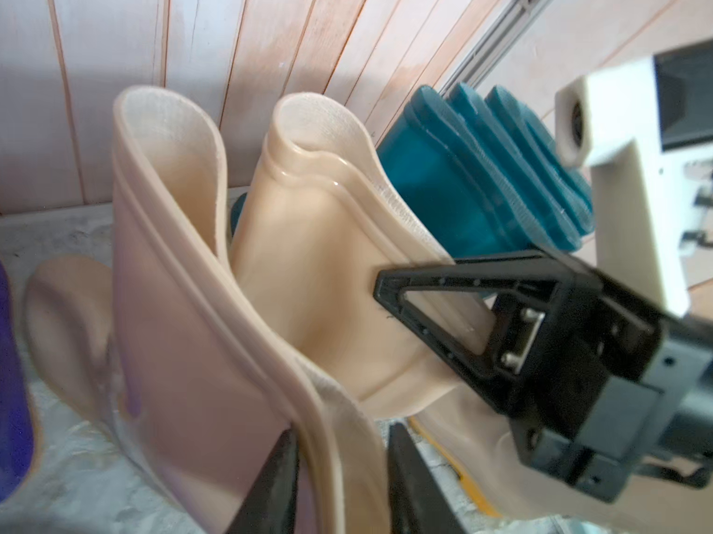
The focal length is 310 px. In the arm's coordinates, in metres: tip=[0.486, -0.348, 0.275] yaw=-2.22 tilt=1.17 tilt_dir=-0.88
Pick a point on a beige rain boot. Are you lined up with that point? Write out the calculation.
Beige rain boot: at (658, 507)
Going straight down, the gripper lands at: (343, 437)
Offset right in the image: about 0.320 m
Offset up in the image: about -0.015 m
Image right, in the arm's axes = (cos(yaw), sin(yaw)) = (cos(-2.22), sin(-2.22)) = (-0.605, -0.797)
Image up, in the arm's axes = (-sin(yaw), cos(yaw)) = (0.797, -0.605)
Move = offset right * image right + offset up * image up = 0.320 * (-0.605, -0.797) + (-0.015) * (0.797, -0.605) = (-0.206, -0.246) m
Goal = tip + move = (0.486, -0.348) + (-0.206, -0.246) = (0.280, -0.594) m
Length of the move = sqrt((-0.206)^2 + (-0.246)^2) = 0.321 m
Lined up (within 0.02 m)? 0.321 >= 0.02, so no
